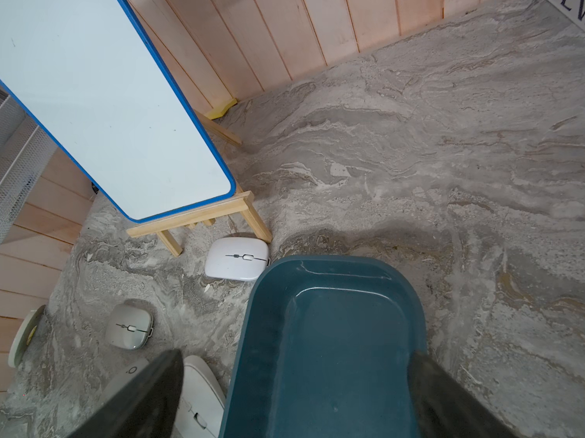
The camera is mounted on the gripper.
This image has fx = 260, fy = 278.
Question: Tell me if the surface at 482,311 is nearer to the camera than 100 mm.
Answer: Nope

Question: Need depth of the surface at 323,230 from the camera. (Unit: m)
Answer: About 0.349 m

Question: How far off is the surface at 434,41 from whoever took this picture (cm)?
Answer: About 39.0 cm

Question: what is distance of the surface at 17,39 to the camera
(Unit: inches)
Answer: About 10.5 in

